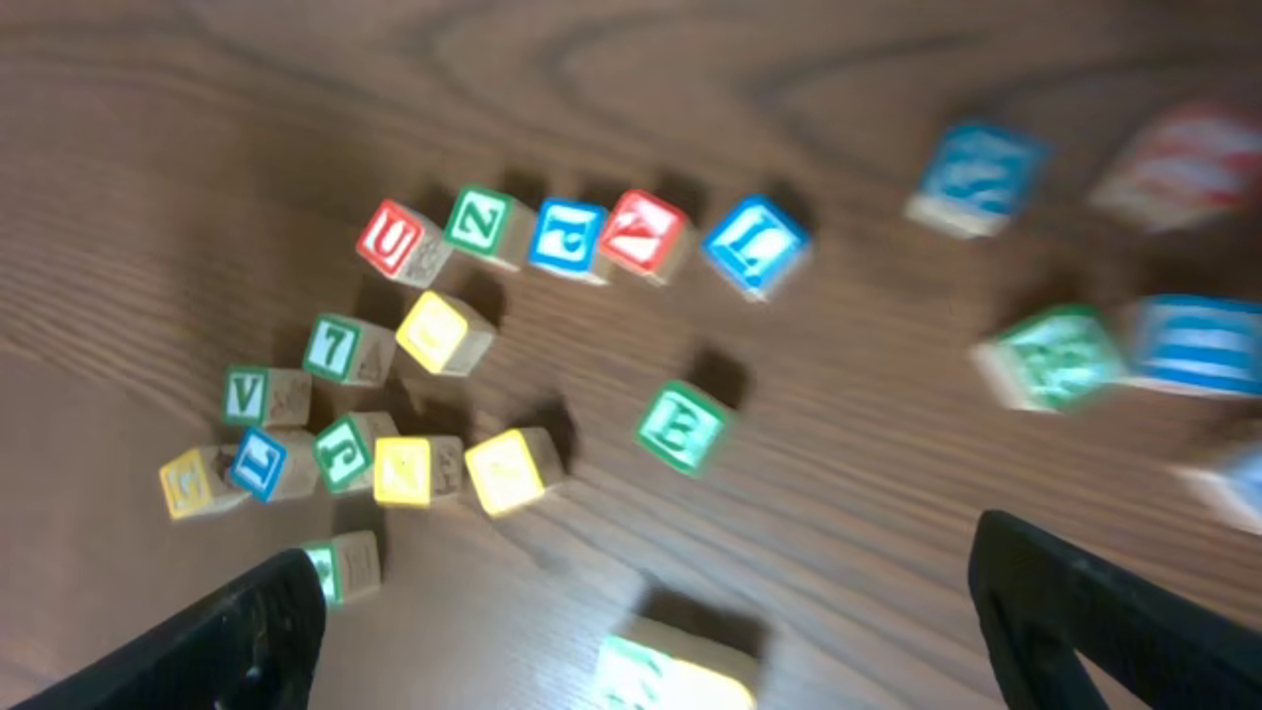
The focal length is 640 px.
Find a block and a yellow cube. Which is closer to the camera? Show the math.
Block: at (988, 160), depth ~ 23.8 cm
Yellow cube: at (515, 462), depth ~ 28.5 cm
Compare the depths: 23.8 < 28.5
Closer to the camera: block
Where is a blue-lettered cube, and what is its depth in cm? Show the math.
Location: (756, 247)
Opposite edges: (726, 278), (787, 217)
Size in pixels = sqrt((787 - 726)**2 + (278 - 217)**2) = 86 px
True size ~ 3.5 cm
Depth = focal length * true size / size in pixels = 640 * 3.5 / 86 = 26.0 cm
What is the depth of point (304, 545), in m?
0.319
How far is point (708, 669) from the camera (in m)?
0.254
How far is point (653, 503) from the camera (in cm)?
29.6
